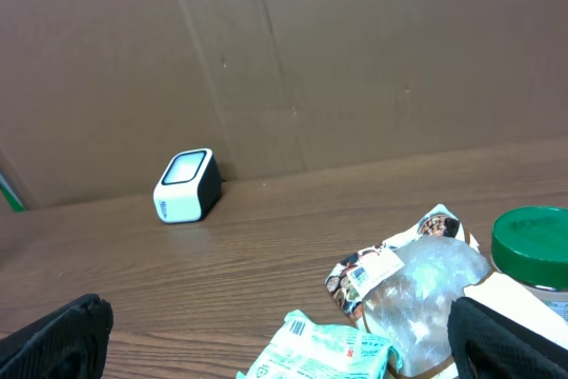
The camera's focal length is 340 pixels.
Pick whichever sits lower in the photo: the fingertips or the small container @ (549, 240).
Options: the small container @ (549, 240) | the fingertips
the fingertips
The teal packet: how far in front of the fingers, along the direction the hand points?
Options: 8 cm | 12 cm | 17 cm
12 cm
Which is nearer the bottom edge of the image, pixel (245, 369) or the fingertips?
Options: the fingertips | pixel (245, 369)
pixel (245, 369)
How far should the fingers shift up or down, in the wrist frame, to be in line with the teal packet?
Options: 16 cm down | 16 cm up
16 cm down
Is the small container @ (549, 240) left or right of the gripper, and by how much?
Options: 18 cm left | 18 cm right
18 cm right
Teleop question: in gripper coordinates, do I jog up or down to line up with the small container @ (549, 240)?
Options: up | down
down
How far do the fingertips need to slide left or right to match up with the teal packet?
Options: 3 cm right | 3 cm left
3 cm right
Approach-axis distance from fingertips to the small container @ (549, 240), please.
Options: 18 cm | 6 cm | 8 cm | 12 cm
12 cm
